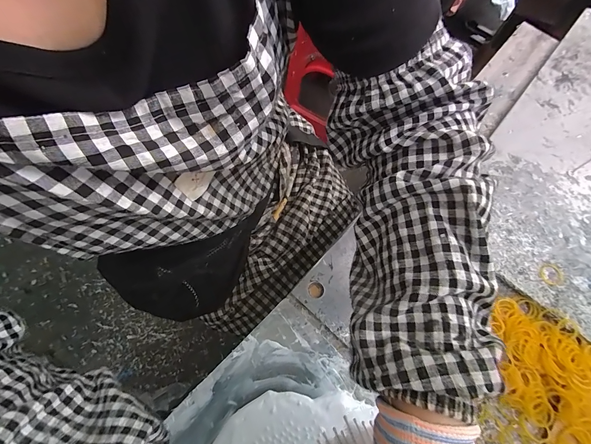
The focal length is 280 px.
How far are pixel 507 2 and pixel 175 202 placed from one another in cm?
174.2

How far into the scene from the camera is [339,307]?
35.9 cm

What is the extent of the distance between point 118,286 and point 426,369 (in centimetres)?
42.7

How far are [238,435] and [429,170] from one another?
1.090 feet

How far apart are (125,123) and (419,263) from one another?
21.1 cm

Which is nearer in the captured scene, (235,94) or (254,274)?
(235,94)

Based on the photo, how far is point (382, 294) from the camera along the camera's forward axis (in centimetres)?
20.1

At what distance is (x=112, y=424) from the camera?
7.78 inches

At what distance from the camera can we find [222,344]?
3.126 ft

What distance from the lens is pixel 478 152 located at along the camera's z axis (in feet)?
0.615

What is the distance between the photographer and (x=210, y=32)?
15.7 centimetres

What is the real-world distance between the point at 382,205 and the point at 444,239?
0.049m

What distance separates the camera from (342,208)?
50.1 cm

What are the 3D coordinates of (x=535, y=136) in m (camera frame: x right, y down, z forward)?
(0.385, -0.136, 0.444)

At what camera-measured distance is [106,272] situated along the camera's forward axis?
40.7 centimetres

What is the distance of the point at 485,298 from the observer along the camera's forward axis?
177 mm

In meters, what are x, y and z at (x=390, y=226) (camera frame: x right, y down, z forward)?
(0.073, 0.004, 0.211)

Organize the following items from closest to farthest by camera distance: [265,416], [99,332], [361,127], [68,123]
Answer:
[68,123] < [361,127] < [265,416] < [99,332]

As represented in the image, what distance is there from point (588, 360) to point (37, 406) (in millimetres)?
553

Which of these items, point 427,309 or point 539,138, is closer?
point 427,309

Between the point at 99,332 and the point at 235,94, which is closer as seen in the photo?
the point at 235,94

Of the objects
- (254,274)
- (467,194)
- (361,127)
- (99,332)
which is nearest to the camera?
(467,194)

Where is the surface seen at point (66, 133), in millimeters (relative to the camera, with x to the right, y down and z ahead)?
(-128, -49, 155)
